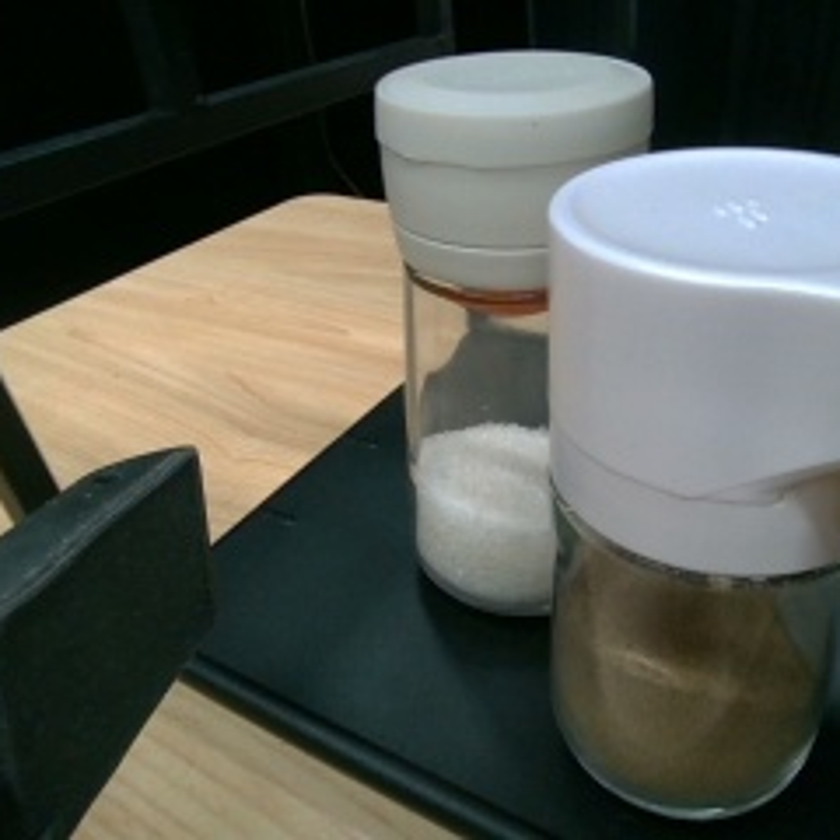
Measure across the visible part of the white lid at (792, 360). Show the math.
Actual size ≈ 6.9 cm
Opposite edges: (792, 152), (792, 568)
Apparent size = 568 - 152 = 416 px
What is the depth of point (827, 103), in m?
1.75
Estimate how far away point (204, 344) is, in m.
0.38
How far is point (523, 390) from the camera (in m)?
0.17
